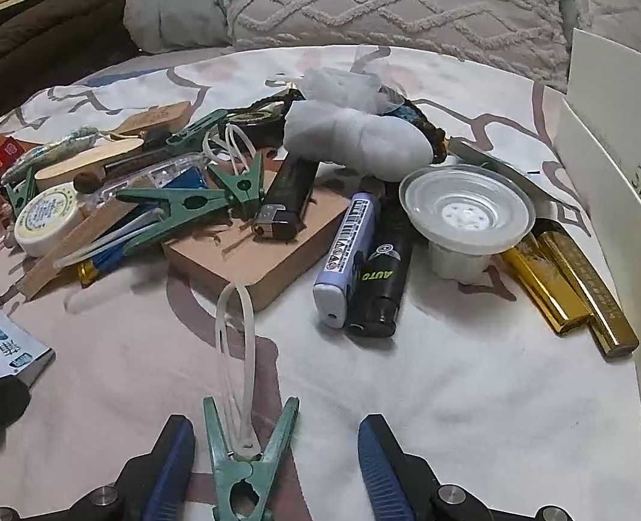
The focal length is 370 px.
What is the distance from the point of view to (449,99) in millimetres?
307

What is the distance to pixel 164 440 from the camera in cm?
8.7

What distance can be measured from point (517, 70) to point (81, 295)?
2.379 ft

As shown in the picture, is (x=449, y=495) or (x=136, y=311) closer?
(x=449, y=495)

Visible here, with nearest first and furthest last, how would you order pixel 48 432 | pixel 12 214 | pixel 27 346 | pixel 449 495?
1. pixel 449 495
2. pixel 48 432
3. pixel 27 346
4. pixel 12 214

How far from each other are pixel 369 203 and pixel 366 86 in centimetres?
6.3

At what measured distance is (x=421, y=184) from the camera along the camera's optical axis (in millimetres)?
152

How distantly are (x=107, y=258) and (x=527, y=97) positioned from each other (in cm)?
38.2

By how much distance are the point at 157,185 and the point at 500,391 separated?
17.5cm

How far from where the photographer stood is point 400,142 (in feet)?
0.498

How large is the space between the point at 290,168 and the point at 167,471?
0.480 ft

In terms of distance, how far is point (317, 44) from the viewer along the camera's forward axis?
0.630m

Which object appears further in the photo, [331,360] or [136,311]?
[136,311]

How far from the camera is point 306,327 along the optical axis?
0.135 metres

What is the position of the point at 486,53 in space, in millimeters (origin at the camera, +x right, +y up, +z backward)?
(305, 385, -549)

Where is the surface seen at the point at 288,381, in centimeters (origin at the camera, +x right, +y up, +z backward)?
(-1.0, -3.9, -11.7)

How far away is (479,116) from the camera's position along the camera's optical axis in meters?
0.289

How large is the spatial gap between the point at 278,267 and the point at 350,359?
0.044 meters

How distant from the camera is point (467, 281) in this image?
150 mm

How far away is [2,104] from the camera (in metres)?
0.479

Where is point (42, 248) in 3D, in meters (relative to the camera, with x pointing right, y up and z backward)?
(-0.162, 0.015, -0.175)

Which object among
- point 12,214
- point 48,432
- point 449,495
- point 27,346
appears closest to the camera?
point 449,495

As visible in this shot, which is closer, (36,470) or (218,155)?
(36,470)
